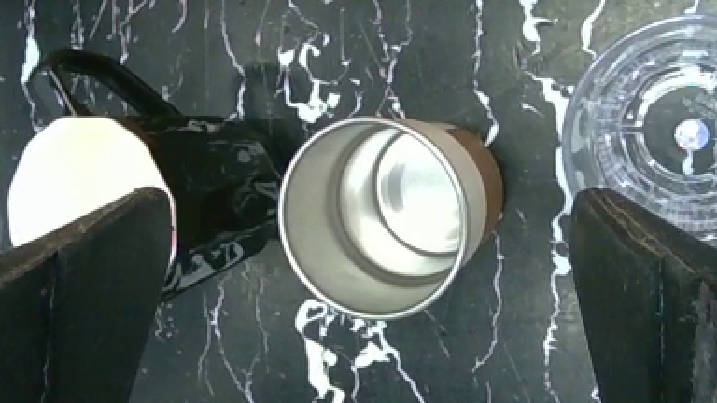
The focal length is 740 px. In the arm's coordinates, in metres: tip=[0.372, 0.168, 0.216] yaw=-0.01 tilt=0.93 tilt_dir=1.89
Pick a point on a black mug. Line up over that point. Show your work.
Black mug: pixel (215, 168)
Spot straight below the gripper: (552, 148)
Gap right in the image ≈ -0.129 m
Gap up in the image ≈ -0.008 m
Image right, in the arm's axes = (cos(yaw), sin(yaw)) = (cos(-0.01), sin(-0.01)) = (1.000, -0.010)
Image up, in the arm's axes = (-sin(yaw), cos(yaw)) = (0.010, 1.000)
Move = gap right · image right + gap up · image up = -0.129 · (1.000, -0.010) + (-0.008) · (0.010, 1.000) = (-0.129, -0.007) m
Goal = tip + move = (0.372, 0.168) + (-0.129, -0.007) = (0.243, 0.161) m
Length of the move = √((-0.129)² + (-0.007)²) = 0.129 m
Already lined up (within 0.02 m)? 0.129 ≥ 0.02, so no
